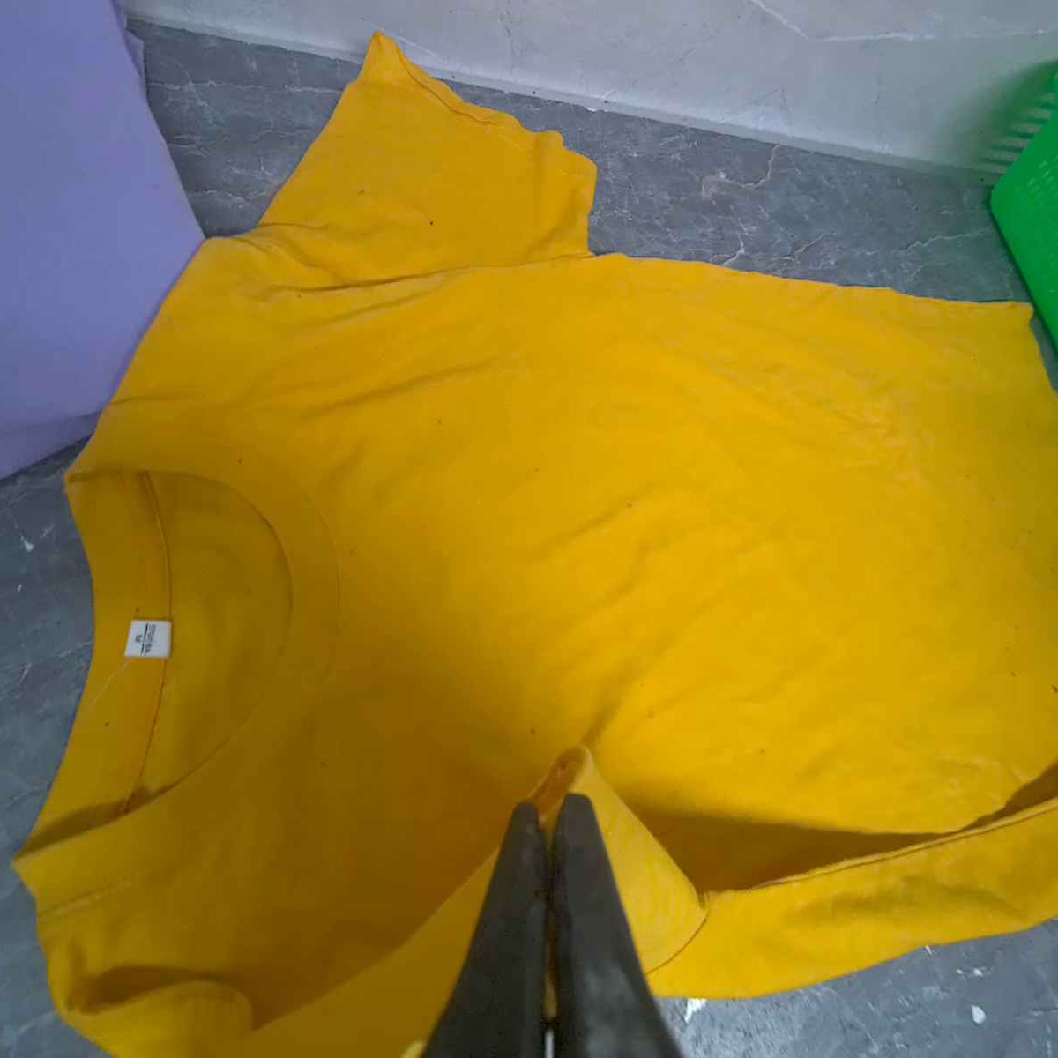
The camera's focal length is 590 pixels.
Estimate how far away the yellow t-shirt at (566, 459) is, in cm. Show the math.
Real size ≈ 46.2 cm
Edge pixels: (506, 117), (660, 991)
Size in pixels = sqrt((660 - 506)^2 + (991 - 117)^2) = 887 px
Depth = focal length * real size / size in pixels = 590 * 46.2 / 887 = 30.7 cm
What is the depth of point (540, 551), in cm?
30.9
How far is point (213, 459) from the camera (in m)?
0.271
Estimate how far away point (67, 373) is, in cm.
24.3
